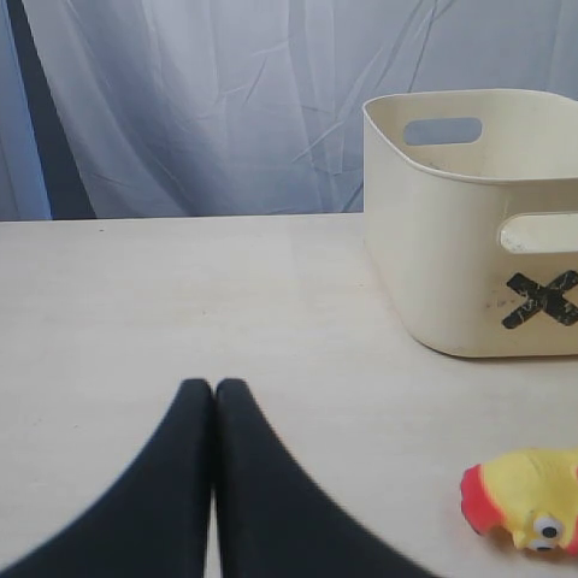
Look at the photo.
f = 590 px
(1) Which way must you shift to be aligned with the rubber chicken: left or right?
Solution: right
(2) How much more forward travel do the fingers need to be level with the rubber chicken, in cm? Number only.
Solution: 13.2
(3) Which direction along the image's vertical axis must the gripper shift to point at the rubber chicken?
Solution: down
